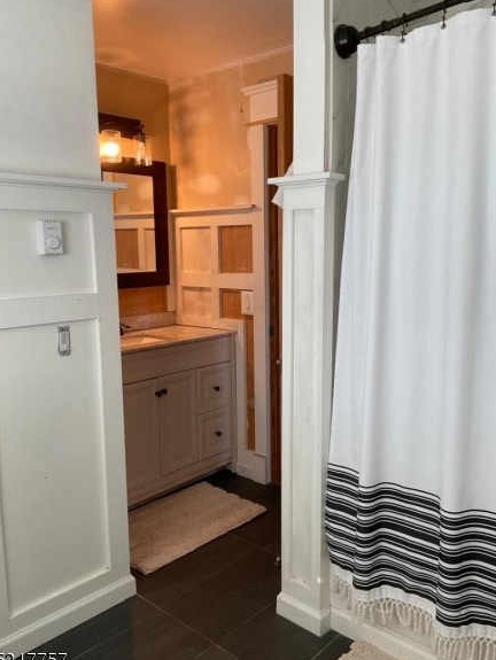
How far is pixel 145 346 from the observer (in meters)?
2.82

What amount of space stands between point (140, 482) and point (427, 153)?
2.14m

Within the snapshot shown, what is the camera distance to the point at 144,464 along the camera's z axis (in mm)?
2877

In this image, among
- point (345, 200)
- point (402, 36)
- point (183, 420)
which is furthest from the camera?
point (183, 420)

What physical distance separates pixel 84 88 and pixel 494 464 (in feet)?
5.80

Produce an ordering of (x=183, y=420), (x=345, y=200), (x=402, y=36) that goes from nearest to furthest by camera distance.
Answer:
1. (x=402, y=36)
2. (x=345, y=200)
3. (x=183, y=420)

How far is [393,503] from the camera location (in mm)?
1697

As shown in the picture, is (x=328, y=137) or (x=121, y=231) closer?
(x=328, y=137)

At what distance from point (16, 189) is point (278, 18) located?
160 cm

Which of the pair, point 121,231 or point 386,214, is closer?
point 386,214

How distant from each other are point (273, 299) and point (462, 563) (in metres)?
1.86

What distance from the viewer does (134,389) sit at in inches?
111

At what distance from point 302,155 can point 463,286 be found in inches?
27.7

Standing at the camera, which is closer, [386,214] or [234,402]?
[386,214]

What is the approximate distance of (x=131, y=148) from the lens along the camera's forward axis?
325 cm

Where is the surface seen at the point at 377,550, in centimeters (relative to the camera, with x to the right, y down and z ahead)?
(41, 69, 173)

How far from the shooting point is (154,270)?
3423 millimetres

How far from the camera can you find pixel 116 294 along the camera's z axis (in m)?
2.07

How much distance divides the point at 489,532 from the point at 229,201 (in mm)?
2340

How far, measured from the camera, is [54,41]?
5.96 ft

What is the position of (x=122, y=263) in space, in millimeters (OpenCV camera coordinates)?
(-743, -394, 3255)

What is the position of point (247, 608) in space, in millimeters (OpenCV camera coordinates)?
(-2, 1073, 2121)

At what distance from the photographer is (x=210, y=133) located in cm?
332
